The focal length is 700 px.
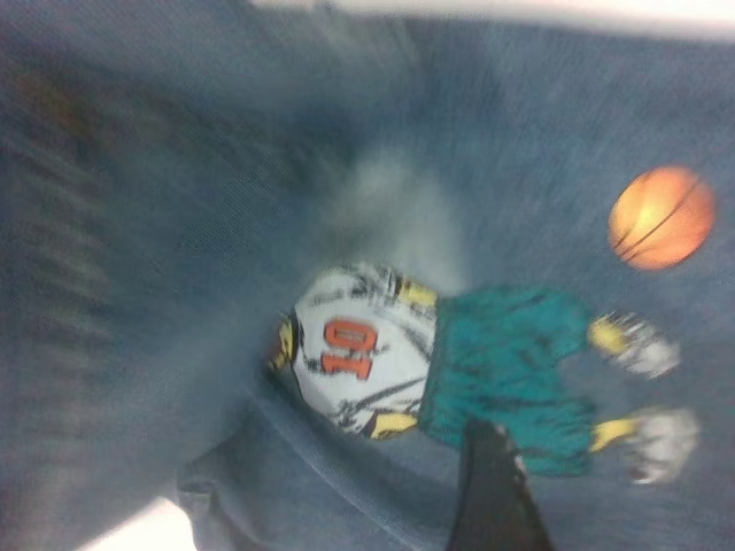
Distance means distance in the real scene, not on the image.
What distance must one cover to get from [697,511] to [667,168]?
10.6 centimetres

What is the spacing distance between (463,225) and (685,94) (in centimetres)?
7.9

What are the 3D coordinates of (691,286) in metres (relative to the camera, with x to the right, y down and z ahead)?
(0.101, 0.001, 0.214)

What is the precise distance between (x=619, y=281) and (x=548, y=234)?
0.03 m

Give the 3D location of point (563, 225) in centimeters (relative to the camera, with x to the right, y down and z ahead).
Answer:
(6.7, -1.9, 23.3)

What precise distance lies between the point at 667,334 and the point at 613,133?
0.07m

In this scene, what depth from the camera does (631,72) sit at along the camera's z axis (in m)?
0.22

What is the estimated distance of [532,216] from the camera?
0.781 feet

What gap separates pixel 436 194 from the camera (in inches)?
9.66

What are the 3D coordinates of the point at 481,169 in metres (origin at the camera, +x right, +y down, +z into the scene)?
(0.042, -0.039, 0.242)

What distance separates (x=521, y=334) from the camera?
9.31 inches

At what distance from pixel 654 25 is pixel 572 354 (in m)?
0.10

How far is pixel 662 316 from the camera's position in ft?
0.72

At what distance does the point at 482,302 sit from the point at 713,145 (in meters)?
0.09

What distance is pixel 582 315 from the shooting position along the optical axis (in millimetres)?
230

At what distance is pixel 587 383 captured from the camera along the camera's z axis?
0.23 m

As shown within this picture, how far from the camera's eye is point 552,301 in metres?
0.23

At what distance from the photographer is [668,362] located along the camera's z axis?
0.22 metres
